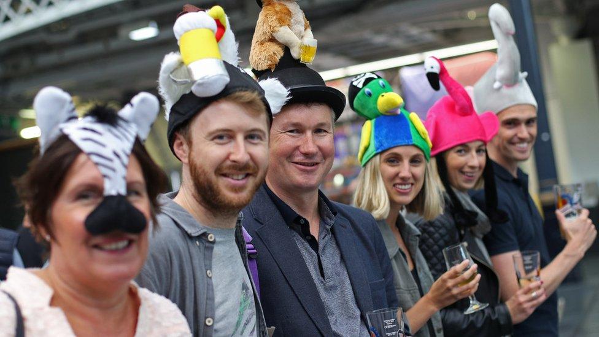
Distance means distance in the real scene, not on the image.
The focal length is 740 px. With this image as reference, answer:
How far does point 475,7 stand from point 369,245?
8.86 m

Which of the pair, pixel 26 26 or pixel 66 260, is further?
pixel 26 26

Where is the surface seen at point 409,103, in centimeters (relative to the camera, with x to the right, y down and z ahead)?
(67, -40, 450)

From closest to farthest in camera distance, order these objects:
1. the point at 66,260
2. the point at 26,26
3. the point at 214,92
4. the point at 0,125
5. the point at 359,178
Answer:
the point at 66,260
the point at 214,92
the point at 359,178
the point at 26,26
the point at 0,125

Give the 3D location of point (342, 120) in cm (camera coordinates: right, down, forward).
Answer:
(75, -84, 1286)

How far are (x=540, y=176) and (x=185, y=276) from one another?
5927mm

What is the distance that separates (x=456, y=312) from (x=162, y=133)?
52.4 ft

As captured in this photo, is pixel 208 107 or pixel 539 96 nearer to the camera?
pixel 208 107

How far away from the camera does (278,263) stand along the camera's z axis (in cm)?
237

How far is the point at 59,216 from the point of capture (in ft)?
4.56

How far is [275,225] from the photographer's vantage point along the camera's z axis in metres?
2.46

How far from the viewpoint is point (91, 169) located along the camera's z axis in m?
1.40

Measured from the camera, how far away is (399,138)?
307cm

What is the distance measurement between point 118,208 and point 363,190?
187 centimetres

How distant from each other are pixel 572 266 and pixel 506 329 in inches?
25.1

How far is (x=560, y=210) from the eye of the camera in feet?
12.3

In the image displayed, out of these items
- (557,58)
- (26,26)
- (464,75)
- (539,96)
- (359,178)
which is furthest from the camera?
(557,58)

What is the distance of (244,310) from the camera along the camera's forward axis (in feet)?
6.41

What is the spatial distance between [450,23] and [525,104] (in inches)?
362

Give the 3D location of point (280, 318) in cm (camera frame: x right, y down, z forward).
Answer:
(-6, 47, 230)

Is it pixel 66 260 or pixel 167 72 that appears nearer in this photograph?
pixel 66 260

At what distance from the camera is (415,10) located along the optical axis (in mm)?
10906

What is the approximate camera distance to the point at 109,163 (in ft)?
4.64
